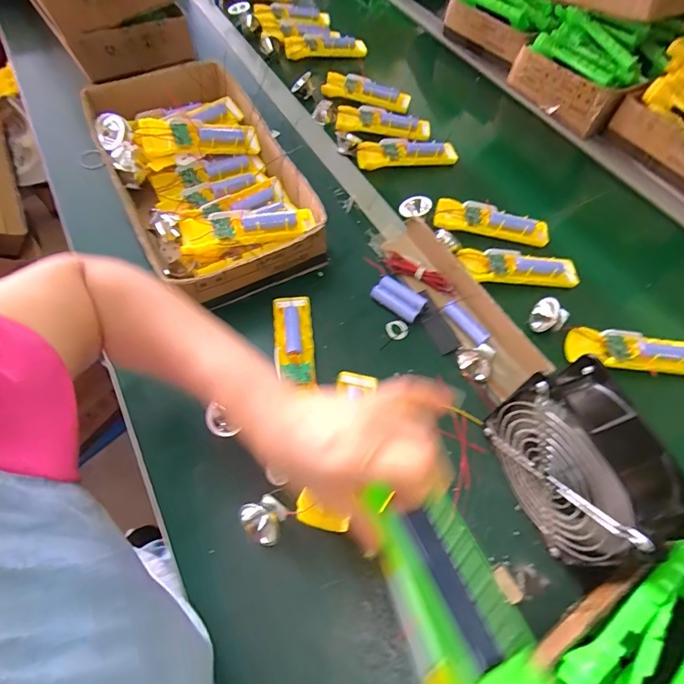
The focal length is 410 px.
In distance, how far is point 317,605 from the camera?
0.376 metres

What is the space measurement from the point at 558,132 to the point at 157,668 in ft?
3.121

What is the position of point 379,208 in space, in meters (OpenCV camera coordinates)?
(0.057, -0.203, 0.630)

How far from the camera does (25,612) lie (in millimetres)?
183

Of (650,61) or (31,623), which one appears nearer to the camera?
(31,623)

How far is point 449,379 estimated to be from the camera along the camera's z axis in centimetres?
49.3

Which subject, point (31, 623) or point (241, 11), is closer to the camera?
point (31, 623)

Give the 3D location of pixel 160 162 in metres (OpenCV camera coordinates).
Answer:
(-0.258, -0.254, 0.587)

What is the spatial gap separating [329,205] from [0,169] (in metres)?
0.644

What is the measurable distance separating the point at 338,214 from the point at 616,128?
51.4cm

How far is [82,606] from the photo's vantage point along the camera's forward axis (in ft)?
0.678

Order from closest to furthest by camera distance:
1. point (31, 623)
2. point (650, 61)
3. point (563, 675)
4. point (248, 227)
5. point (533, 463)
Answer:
point (31, 623) < point (563, 675) < point (533, 463) < point (248, 227) < point (650, 61)

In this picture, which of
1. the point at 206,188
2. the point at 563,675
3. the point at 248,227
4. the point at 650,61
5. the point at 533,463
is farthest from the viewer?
the point at 650,61

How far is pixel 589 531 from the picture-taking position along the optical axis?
33.1 cm

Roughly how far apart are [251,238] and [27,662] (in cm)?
42.0

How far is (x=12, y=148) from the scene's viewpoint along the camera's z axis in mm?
750

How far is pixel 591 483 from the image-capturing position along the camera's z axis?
320 millimetres

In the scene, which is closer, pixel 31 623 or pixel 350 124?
pixel 31 623

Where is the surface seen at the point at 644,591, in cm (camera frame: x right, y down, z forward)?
(22.2, 18.3, 30.3)

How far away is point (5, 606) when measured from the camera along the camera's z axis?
176 millimetres

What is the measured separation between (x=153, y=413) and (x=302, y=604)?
0.784 feet

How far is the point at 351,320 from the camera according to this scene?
0.523m

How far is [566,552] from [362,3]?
1.371 m
